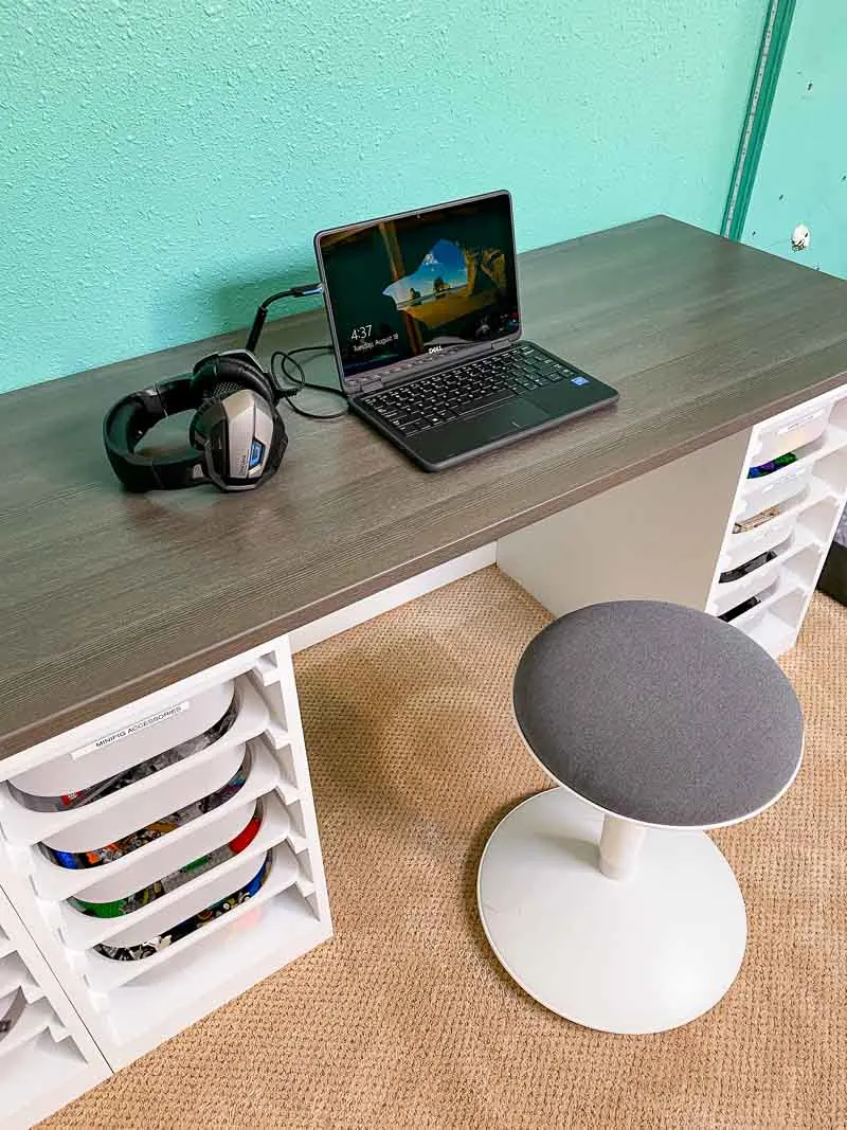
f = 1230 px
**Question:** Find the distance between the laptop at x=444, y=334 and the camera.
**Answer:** 67.1in

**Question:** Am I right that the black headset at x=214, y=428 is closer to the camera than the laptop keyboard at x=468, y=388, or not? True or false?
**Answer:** true

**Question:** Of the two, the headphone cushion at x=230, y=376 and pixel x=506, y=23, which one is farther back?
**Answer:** pixel x=506, y=23

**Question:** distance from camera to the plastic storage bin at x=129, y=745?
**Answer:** 55.3in

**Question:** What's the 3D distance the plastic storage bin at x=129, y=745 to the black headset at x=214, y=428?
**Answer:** 14.8in

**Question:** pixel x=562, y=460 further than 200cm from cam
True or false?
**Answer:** false

